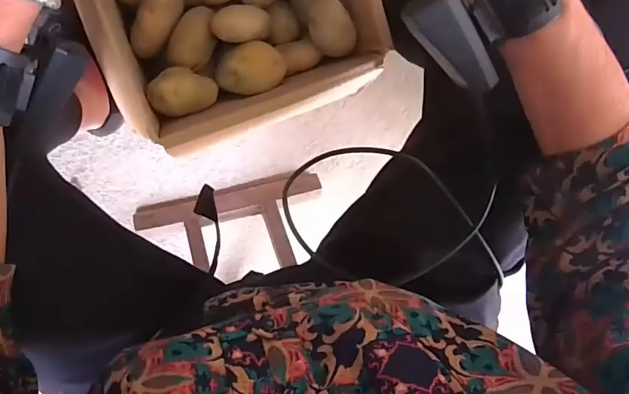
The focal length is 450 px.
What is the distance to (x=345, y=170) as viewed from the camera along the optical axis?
0.77 metres

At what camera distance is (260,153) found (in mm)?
704

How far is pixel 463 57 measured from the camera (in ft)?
0.80

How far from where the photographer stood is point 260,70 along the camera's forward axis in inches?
19.28

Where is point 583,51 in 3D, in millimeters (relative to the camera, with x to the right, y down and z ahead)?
(159, -77, 218)

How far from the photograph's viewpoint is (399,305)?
0.885ft

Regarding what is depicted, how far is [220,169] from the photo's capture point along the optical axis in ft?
2.30

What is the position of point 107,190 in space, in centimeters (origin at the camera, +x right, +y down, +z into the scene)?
(-32.2, -0.2, 65.1)

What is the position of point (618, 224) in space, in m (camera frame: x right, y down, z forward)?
(0.186, 0.024, 0.229)

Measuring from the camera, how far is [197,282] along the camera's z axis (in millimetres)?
362

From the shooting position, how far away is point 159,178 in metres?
0.68

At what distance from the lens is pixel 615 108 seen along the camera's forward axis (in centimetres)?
22.4
